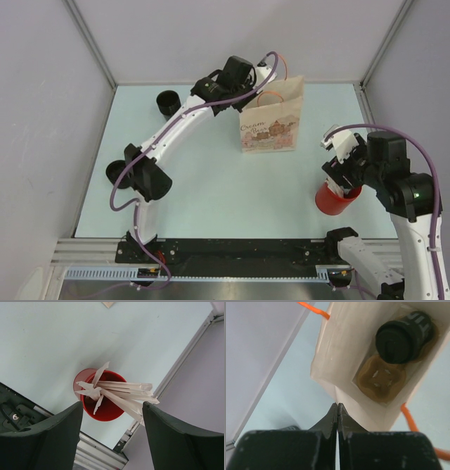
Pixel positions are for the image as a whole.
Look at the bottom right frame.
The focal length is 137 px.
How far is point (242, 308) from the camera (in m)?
0.328
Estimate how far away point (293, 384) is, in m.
0.479
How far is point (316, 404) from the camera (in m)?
0.449
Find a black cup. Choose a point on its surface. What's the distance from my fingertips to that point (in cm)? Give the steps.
Where the fingertips would meet: pixel (337, 403), depth ~ 14.9 cm
Black cup: pixel (401, 337), depth ~ 24.2 cm
Forward = object depth - fingertip depth = 24.2 - 14.9 = 9.3 cm
Right of the fingertips ~ 11.2 cm
Down from the fingertips ~ -10.7 cm
Total distance = sqrt(forward**2 + right**2 + down**2) = sqrt(9.3**2 + 11.2**2 + (-10.7)**2) = 18.1 cm
